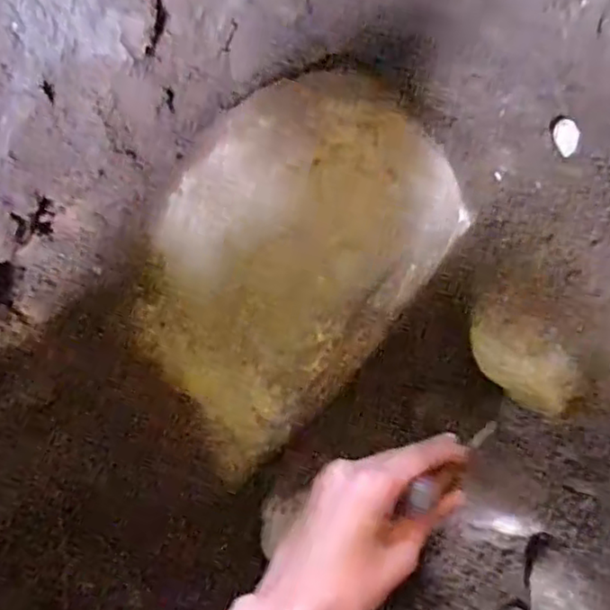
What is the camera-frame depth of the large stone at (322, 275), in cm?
57.0
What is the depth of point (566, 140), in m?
0.552
